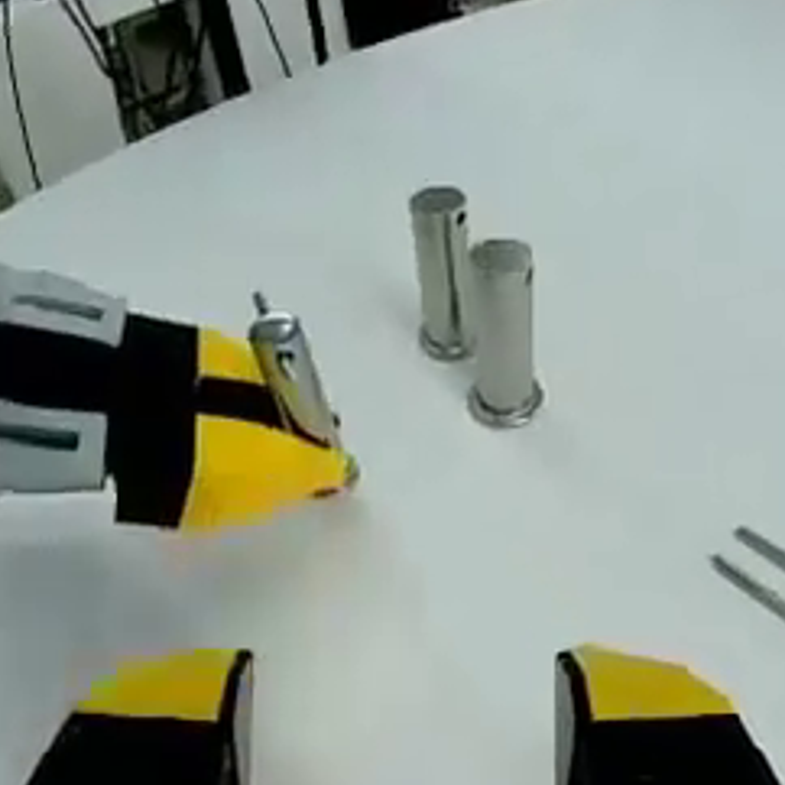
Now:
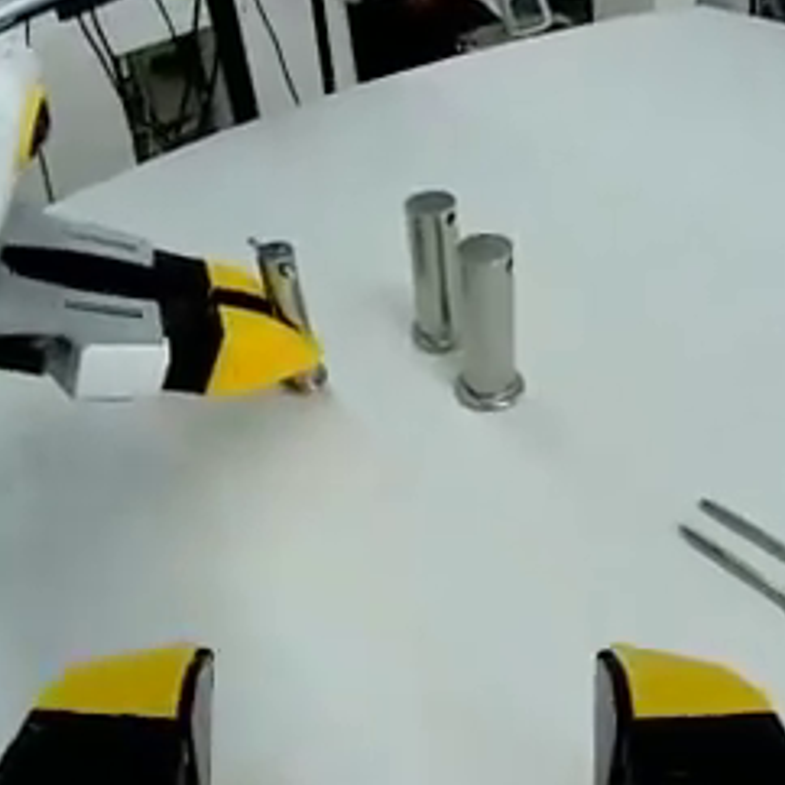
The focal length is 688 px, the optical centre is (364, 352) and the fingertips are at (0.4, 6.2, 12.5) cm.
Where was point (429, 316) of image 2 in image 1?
[438, 320]
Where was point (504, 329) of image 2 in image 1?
[523, 342]
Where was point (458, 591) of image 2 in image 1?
[477, 636]
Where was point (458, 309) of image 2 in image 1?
[469, 314]
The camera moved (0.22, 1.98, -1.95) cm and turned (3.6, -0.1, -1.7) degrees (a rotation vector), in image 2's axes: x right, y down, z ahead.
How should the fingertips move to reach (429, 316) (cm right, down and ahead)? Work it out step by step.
Same point in image 1: (438, 320)
Lens distortion: small
With the camera's turn undone = (438, 320) rotated by (-3.6, 0.1, 1.7) degrees = (439, 365)
Shift in y = 365 - 316 = 49 px
Pixels from centre = 365 - 352 = 13 px
Depth = (focal length * move down - pixels from centre * move ahead) / shift = (688 * 1.98 - 13 * (-1.95)) / 49 = (1362.24 - (-25.35)) / 49 = 1387.59 / 49 = 28.3 cm
Right of the camera = (x - centre x) * depth / focal length = (429 - 364) * 28.3 / 688 = 2.7 cm
Down from the camera = (y - centre y) * depth / focal length = (316 - 352) * 28.3 / 688 = -1.5 cm
Offset = (right, down, depth) - fingertips = (2.7, -1.5, 28.3) - (0.4, 6.2, 12.5) = (2.3, -7.7, 15.8) cm
Would the fingertips close on that exact spot? no
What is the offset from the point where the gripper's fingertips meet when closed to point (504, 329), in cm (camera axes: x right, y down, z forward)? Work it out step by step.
Same point in image 1: (523, 342)
Lens distortion: small
With the camera's turn undone = (523, 342) rotated by (-3.6, 0.1, 1.7) degrees = (524, 390)
Shift in y = 390 - 329 = 61 px
Pixels from centre = 390 - 352 = 38 px
Depth = (focal length * move down - pixels from centre * move ahead) / shift = (688 * 1.98 - 38 * (-1.95)) / 61 = (1362.24 - (-74.1)) / 61 = 1436.34 / 61 = 23.5 cm
Right of the camera = (x - centre x) * depth / focal length = (504 - 364) * 23.5 / 688 = 4.8 cm
Down from the camera = (y - centre y) * depth / focal length = (329 - 352) * 23.5 / 688 = -0.8 cm
Offset = (right, down, depth) - fingertips = (4.8, -0.8, 23.5) - (0.4, 6.2, 12.5) = (4.4, -7.0, 11.0) cm
Would the fingertips close on that exact spot? no
